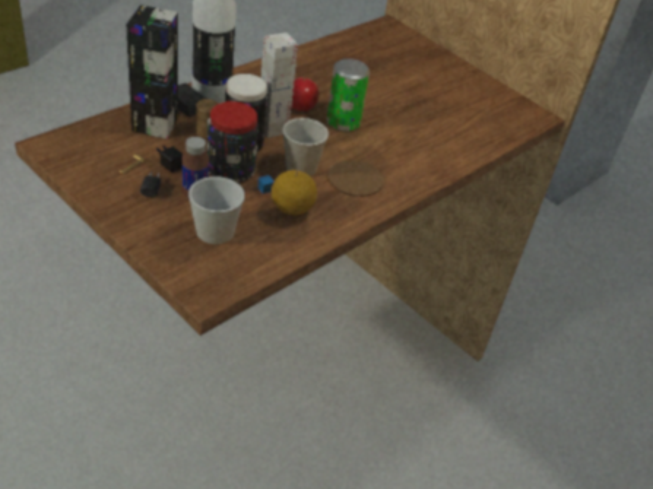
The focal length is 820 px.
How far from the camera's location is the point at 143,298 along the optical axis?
2249mm

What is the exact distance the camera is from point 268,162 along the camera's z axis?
1.469m

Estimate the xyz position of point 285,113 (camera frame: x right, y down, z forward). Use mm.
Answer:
(-74, -239, 1506)

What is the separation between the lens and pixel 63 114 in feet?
9.240

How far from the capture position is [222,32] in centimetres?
148.6

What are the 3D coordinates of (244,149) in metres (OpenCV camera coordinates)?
(-0.135, -0.156, 1.367)

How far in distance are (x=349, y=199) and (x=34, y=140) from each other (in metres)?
0.549

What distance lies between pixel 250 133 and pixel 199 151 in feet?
0.305

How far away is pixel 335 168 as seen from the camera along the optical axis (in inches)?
58.00

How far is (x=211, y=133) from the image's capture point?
1.359 m

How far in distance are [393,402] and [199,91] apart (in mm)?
956

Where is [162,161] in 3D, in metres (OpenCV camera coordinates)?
(-0.277, -0.141, 1.411)

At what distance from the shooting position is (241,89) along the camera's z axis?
4.586 ft

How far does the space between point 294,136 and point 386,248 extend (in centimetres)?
91.0

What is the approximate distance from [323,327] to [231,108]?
99.5cm

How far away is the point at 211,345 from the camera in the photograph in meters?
2.156

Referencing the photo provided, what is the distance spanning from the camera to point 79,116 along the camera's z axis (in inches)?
111.08
